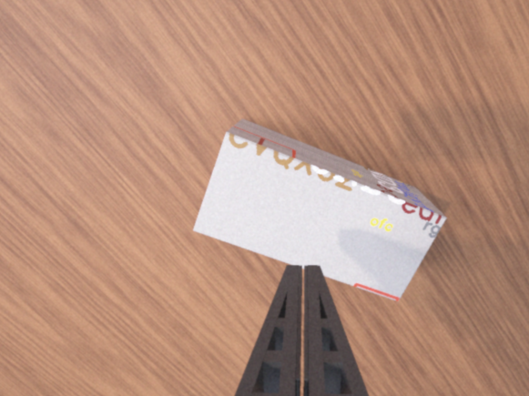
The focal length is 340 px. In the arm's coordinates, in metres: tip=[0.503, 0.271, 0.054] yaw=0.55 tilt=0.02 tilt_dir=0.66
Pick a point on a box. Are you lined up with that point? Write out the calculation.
Box: pixel (317, 210)
Where the gripper would land: (301, 213)
Error right in the picture ≈ 0.007 m
Error up in the picture ≈ 0.002 m
Picture right, in the arm's axes = (cos(yaw), sin(yaw)) = (cos(0.55), sin(0.55)) = (0.853, 0.523)
Picture up, in the arm's axes = (-sin(yaw), cos(yaw)) = (-0.523, 0.853)
Move = error right * picture right + error up * picture up = 0.007 * (0.853, 0.523) + 0.002 * (-0.523, 0.853) = (0.005, 0.005) m
Goal = tip + move = (0.503, 0.271) + (0.005, 0.005) = (0.508, 0.276) m
Length of the move = sqrt(0.005^2 + 0.005^2) = 0.007 m
Lined up (within 0.02 m)? 0.007 < 0.02, so yes
